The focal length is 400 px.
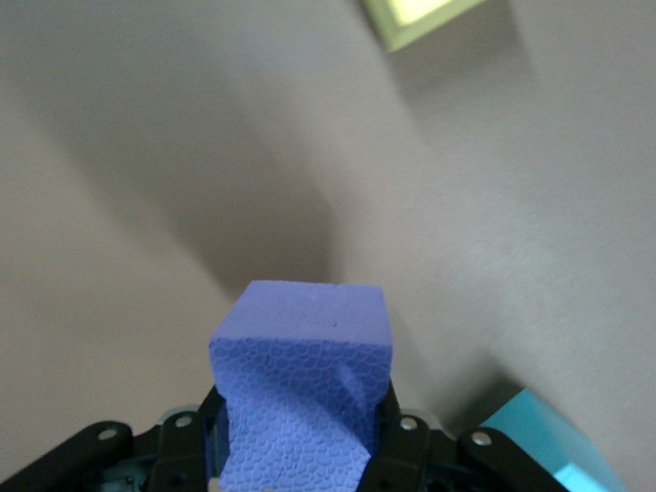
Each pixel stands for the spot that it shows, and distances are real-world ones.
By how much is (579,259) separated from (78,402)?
1.083ft

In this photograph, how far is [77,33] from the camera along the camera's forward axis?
7.86 inches

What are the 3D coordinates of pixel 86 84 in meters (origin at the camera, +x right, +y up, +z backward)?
(-0.128, 0.087, -0.207)

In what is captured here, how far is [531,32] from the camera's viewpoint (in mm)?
185

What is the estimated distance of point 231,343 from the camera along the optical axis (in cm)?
12.7

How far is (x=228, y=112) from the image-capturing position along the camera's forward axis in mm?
206

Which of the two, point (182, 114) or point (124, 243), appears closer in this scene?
point (182, 114)

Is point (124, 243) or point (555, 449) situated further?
point (124, 243)

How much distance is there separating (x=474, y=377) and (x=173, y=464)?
0.20 metres

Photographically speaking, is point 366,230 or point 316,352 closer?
point 316,352

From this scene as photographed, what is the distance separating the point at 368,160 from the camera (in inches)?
8.20

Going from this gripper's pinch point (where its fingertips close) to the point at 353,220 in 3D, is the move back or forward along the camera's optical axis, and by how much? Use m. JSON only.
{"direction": "forward", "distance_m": 0.054}

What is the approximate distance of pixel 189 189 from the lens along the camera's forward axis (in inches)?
8.66

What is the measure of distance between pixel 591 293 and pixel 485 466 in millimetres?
169

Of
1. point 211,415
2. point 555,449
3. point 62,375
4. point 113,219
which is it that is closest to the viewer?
point 211,415

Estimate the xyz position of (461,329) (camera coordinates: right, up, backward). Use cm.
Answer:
(7.7, -4.7, -23.4)

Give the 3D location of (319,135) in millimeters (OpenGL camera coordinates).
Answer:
(-6, 60, -206)

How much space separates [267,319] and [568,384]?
0.20m

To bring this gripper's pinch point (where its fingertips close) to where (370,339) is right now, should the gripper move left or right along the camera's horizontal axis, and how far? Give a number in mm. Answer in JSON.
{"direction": "right", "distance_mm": 23}

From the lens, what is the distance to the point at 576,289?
22.2 centimetres

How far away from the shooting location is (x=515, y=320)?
0.755 ft

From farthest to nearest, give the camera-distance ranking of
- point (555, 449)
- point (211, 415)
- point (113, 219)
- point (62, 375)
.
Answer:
point (62, 375) > point (113, 219) > point (555, 449) > point (211, 415)

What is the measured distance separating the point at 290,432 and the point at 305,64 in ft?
0.55

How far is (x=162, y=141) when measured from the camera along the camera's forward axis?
0.699 feet

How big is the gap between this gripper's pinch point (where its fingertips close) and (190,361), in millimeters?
121

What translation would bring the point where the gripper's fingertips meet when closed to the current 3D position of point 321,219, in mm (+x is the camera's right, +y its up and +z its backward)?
(5, 79, -56)

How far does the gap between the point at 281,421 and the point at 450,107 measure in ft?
0.54
